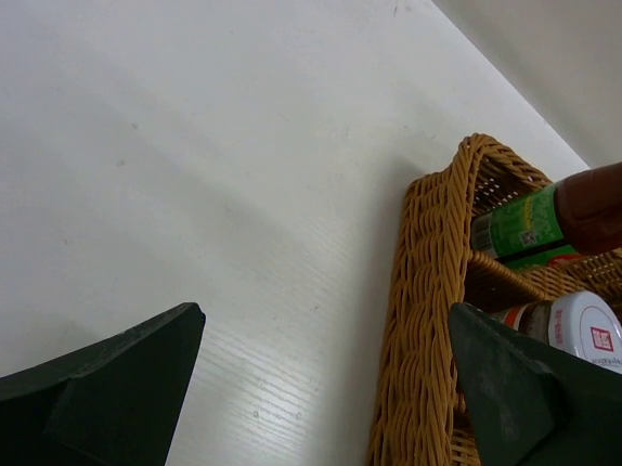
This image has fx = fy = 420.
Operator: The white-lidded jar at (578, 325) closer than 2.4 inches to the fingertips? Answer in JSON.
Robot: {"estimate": false}
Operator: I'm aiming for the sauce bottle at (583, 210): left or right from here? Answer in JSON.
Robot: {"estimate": "right"}
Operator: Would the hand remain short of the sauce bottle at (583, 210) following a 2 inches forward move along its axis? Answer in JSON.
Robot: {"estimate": true}
